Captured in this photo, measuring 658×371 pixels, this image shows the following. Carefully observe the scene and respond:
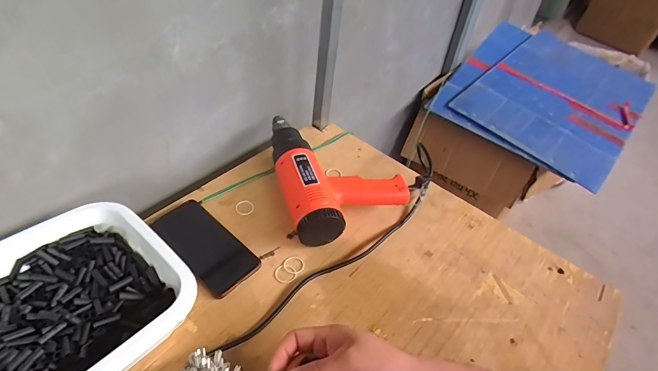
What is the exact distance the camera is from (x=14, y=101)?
1.381 feet

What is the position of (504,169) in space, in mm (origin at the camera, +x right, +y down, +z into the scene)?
(599, -53, 1266)

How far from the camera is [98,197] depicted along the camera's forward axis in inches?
21.39

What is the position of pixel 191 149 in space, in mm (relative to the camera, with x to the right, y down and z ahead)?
(-239, -63, 649)

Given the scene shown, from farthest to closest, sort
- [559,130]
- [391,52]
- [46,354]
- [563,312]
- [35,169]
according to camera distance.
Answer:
[559,130], [391,52], [563,312], [35,169], [46,354]

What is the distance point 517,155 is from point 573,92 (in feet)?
2.66

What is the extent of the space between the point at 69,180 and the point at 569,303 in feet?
2.36

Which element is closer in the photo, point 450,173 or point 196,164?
point 196,164

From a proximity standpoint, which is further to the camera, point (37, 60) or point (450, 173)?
point (450, 173)

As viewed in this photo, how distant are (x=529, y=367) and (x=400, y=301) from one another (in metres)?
0.17

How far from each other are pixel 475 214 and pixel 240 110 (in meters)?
0.47

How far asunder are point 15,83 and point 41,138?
71 millimetres

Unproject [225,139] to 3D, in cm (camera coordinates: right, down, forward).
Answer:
(-19.7, -8.8, 71.0)

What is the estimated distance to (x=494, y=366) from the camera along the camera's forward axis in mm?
458

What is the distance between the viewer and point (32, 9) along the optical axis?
397 millimetres

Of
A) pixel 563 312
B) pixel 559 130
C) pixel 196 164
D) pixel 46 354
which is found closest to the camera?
pixel 46 354

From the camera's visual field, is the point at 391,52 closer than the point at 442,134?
Yes

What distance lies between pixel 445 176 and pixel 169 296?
1.17 meters

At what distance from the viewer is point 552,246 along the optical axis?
1673 millimetres

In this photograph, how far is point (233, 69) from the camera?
2.120 ft

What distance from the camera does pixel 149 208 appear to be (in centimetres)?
64.2

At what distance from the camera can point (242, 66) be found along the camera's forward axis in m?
0.66

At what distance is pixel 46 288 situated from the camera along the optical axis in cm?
42.0
